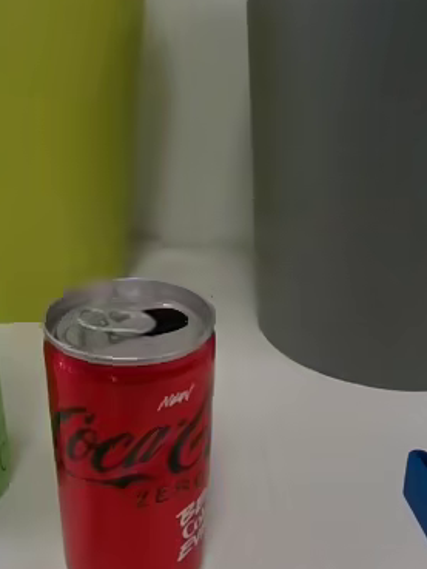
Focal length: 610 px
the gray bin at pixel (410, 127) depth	27.7 centimetres.
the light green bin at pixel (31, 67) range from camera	32.7 centimetres.
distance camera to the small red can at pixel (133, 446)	17.3 centimetres.
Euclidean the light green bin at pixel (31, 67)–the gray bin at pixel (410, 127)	20.0 centimetres.
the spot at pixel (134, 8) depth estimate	36.6 centimetres.
